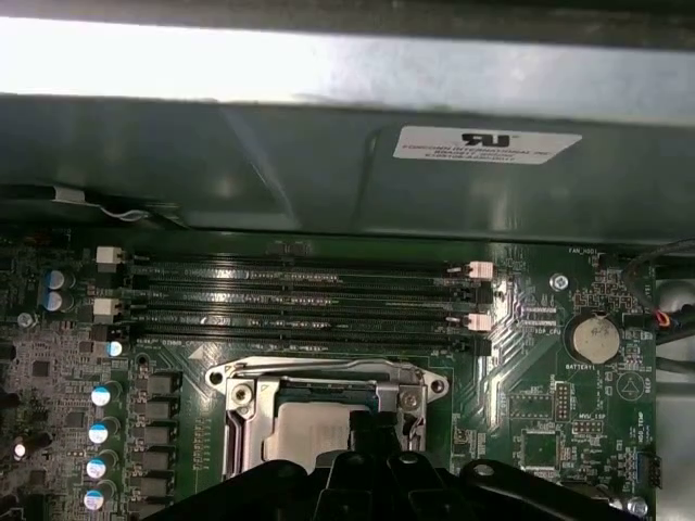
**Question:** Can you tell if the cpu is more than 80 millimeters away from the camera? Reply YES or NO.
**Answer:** YES

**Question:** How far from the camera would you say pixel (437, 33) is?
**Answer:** 38 millimeters

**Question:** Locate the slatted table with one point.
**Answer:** Not visible

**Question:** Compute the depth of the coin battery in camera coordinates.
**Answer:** 180 millimeters

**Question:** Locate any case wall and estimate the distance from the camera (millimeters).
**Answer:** (326, 163), 92 millimeters

